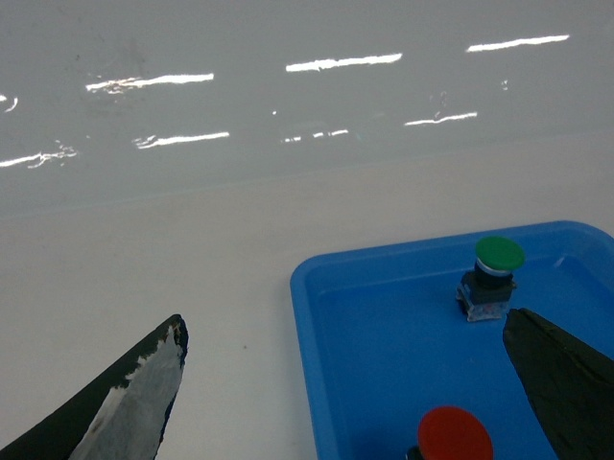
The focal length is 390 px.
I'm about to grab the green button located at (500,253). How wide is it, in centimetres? 3.8 centimetres.
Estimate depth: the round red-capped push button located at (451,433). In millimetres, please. 203 millimetres.
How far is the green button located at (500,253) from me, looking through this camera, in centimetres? 30.5 centimetres.
